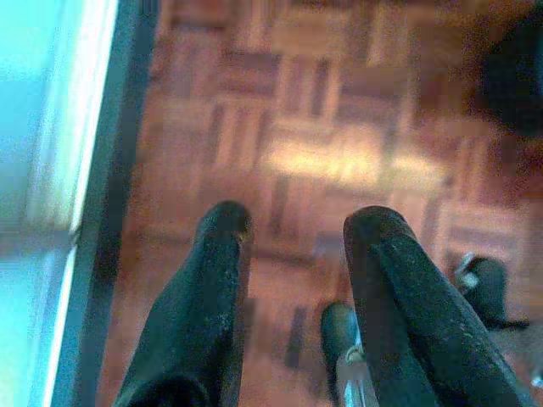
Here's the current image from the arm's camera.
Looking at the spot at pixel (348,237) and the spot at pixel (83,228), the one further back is the spot at pixel (83,228).
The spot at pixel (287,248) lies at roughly 66.3 cm from the camera.
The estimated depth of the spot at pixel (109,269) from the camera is 66.3 cm.
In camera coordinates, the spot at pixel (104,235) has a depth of 63.7 cm.
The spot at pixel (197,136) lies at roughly 68.7 cm from the camera.
